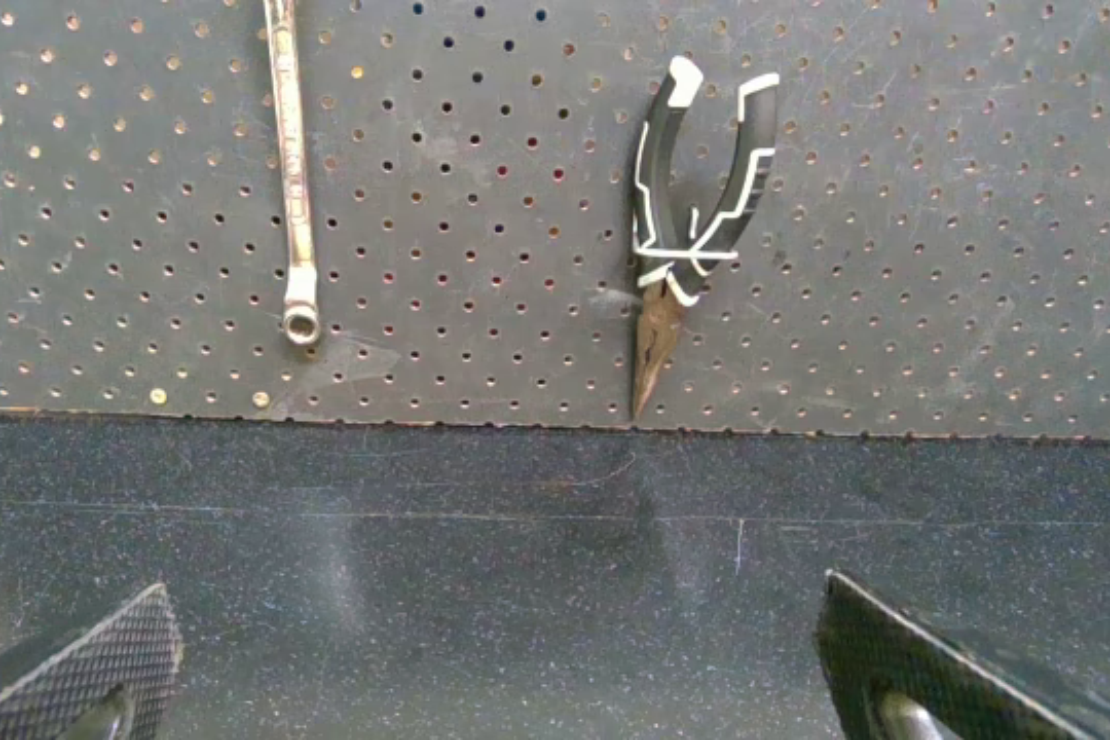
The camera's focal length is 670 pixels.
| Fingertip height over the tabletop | 14.2 cm |
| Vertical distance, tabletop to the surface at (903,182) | 13.4 cm |
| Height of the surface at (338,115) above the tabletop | 14.9 cm |
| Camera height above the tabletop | 22.7 cm |
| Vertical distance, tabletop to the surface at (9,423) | 0.0 cm |
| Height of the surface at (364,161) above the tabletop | 13.0 cm |
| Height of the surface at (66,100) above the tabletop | 14.9 cm |
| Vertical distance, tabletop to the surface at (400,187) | 12.0 cm |
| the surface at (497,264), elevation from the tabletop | 8.7 cm |
